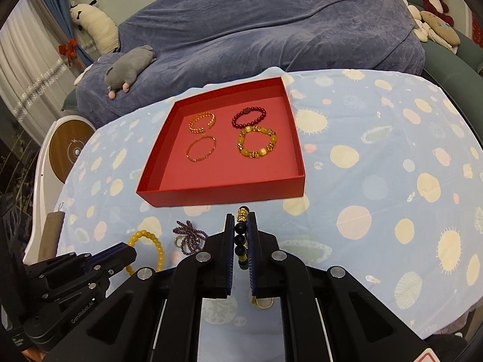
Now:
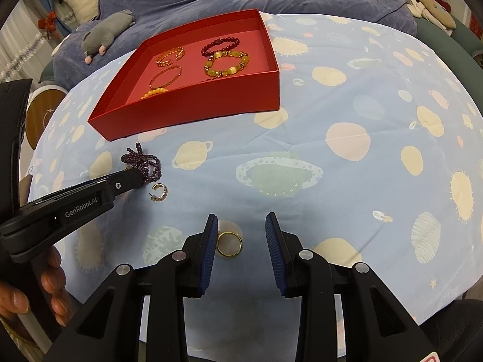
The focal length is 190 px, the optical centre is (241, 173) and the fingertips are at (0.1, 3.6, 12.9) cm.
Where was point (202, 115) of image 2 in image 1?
[241, 199]
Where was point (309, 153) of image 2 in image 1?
[323, 236]
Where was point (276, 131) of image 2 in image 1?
[300, 218]
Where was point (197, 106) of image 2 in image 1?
[238, 195]
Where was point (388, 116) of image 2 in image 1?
[391, 192]
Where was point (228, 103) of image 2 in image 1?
[263, 194]
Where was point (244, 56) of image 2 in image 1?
[272, 135]
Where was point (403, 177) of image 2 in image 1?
[394, 247]
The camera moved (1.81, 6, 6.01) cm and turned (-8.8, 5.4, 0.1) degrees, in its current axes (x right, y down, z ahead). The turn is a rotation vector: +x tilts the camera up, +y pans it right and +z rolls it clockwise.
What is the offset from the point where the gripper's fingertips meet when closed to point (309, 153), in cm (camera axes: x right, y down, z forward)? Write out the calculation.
Match in image 1: (323, 236)
Lens distortion: too large to triangulate
Estimated depth ≈ 16.1 cm
Right of the camera ≈ 6.1 cm
Down from the camera ≈ -1.7 cm
Offset = (right, down, depth) − fingertips = (6.1, -1.7, 16.1) − (0.1, 3.6, 12.9) = (6.0, -5.3, 3.2) cm
If I closed now, would that point be between the fingertips? no
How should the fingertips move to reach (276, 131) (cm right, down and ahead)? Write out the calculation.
Match in image 1: (300, 218)
Lens distortion: too large to triangulate
Estimated depth ≈ 17.7 cm
Right of the camera ≈ 3.4 cm
Down from the camera ≈ -4.1 cm
Offset = (right, down, depth) − fingertips = (3.4, -4.1, 17.7) − (0.1, 3.6, 12.9) = (3.3, -7.7, 4.8) cm
If I closed now, would that point be between the fingertips? no
